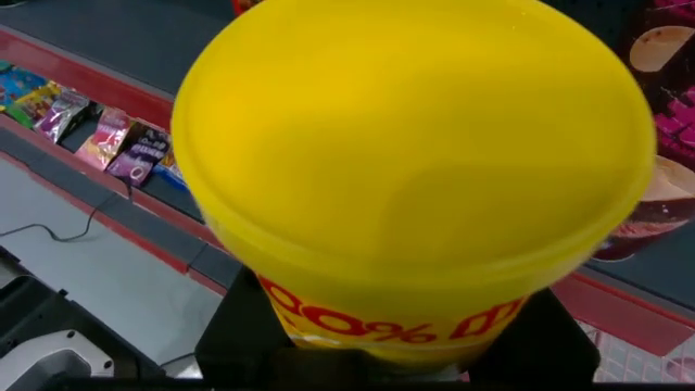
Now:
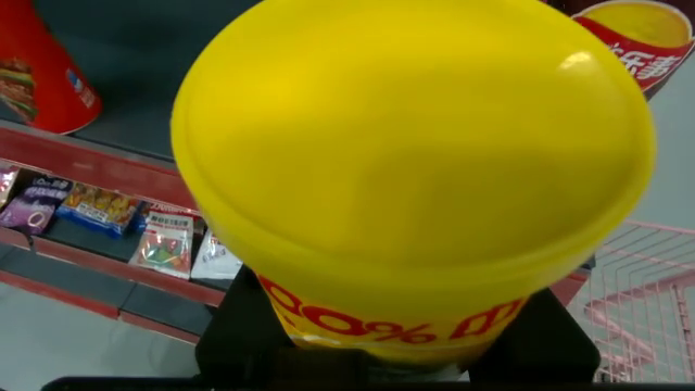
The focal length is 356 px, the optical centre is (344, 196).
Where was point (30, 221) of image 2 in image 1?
[132, 173]
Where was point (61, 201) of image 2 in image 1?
[158, 160]
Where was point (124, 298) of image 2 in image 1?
[194, 255]
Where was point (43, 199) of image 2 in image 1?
[145, 156]
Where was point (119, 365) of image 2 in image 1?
[182, 316]
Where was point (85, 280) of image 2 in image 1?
[165, 234]
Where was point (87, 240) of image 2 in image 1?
[174, 198]
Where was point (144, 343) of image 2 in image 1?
[205, 301]
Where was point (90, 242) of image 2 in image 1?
[176, 200]
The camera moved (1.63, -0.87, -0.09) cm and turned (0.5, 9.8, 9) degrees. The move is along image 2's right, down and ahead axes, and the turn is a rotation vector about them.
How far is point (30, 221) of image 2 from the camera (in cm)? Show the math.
In image 1: (132, 173)
Lens distortion: small
Corrected for the turn = (132, 173) rotated by (-0.5, -9.8, -9) degrees = (38, 216)
Shift in x = 38 - 30 = 8 px, too small to triangulate
Estimated depth ≈ 74.2 cm
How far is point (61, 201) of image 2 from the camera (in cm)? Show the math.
In image 1: (158, 160)
Lens distortion: small
Corrected for the turn = (158, 160) rotated by (-0.5, -9.8, -9) degrees = (69, 197)
Shift in x = 69 - 61 = 8 px, too small to triangulate
Estimated depth ≈ 76.2 cm
